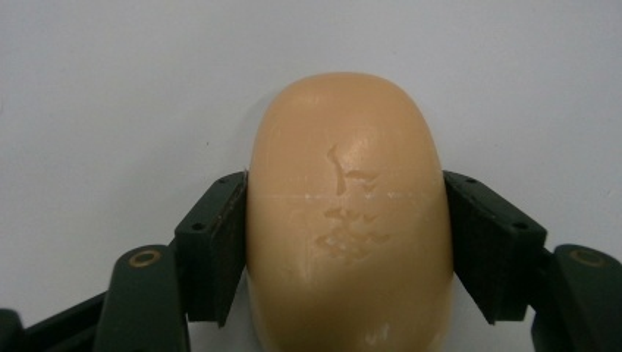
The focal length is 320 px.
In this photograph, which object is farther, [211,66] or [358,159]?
[211,66]

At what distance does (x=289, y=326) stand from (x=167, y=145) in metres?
0.078

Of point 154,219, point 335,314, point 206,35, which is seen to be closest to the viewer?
point 335,314

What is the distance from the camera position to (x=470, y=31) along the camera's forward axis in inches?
5.04

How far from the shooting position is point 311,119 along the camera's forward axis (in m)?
0.082

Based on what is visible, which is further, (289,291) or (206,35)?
(206,35)

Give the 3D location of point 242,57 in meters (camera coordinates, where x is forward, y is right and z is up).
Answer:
(0.125, -0.027, 0.047)

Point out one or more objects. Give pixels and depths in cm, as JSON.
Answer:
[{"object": "peach soap bar", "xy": [348, 213], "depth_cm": 7.3}]

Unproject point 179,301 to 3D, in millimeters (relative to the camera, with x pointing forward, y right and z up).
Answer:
(54, -23, -21)

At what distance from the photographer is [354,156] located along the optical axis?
3.02 inches

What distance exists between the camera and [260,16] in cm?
13.1

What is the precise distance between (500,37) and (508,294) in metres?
0.107

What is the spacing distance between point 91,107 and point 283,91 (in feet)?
0.263

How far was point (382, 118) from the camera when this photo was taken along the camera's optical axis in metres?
0.082

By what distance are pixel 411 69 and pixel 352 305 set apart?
0.305ft

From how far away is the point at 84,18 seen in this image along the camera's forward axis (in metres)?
0.131

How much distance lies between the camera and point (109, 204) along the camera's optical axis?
108mm

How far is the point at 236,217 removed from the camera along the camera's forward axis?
79mm
